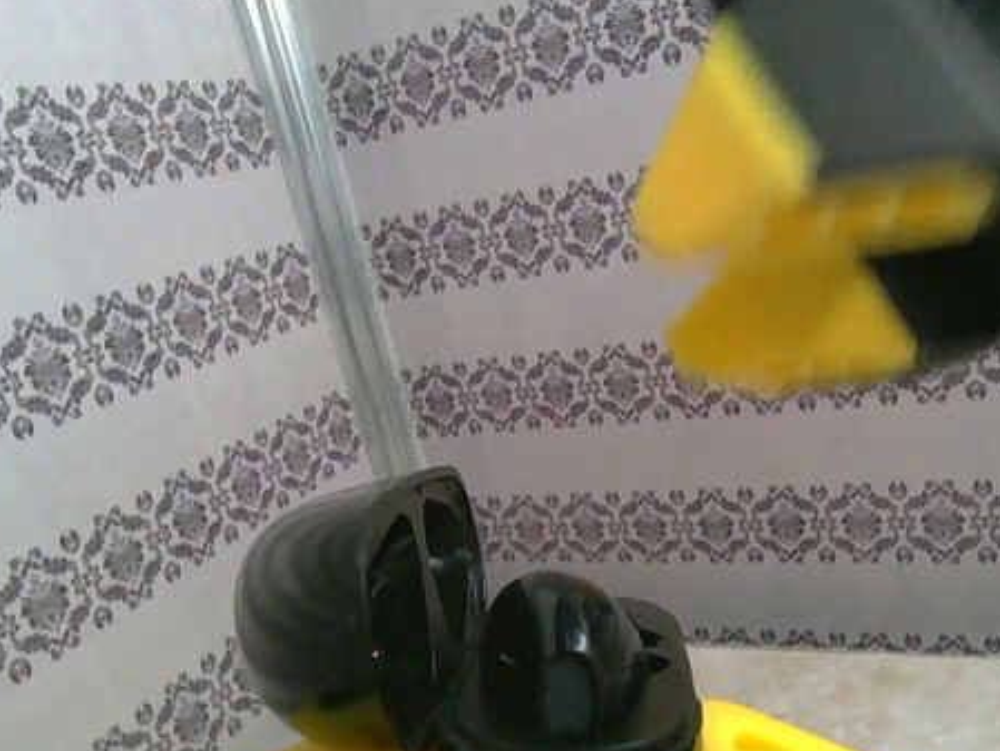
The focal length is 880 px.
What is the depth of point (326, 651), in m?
0.07
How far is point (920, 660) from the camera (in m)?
0.63
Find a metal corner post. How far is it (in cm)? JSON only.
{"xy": [297, 105], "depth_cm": 72.8}
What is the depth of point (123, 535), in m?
0.59
